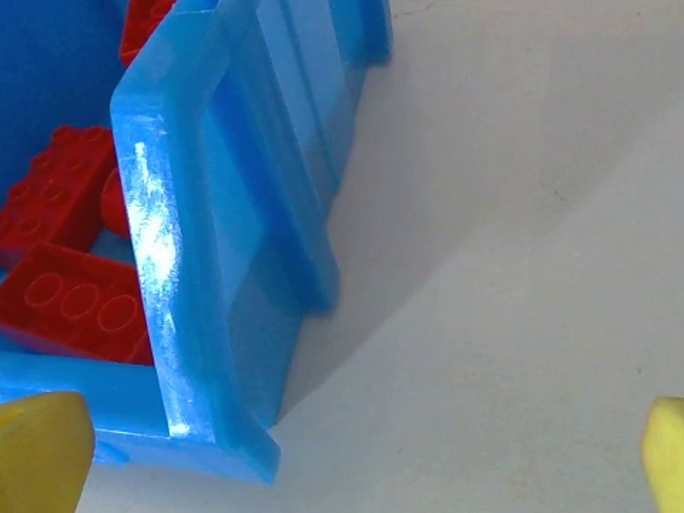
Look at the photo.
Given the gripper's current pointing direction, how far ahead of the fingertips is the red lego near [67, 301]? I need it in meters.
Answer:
Approx. 0.079 meters.
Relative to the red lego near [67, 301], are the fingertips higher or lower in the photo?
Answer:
Lower.
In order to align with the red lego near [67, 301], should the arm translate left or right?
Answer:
Left.
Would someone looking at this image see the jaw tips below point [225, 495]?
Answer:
No.
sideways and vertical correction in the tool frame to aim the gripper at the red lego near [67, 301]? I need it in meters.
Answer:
0.097 meters to the left and 0.031 meters down.
